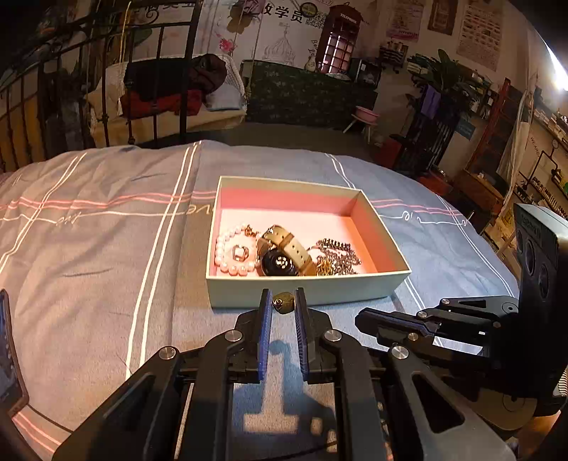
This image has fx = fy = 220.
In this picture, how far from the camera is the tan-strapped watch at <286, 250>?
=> 18 cm
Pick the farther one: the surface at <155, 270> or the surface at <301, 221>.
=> The surface at <301, 221>
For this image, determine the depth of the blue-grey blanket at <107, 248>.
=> 20 cm
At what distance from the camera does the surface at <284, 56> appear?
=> 204 cm
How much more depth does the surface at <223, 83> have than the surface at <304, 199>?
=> 102 cm
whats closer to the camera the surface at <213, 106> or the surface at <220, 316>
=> The surface at <220, 316>
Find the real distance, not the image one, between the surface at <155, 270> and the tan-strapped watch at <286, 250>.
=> 15 cm
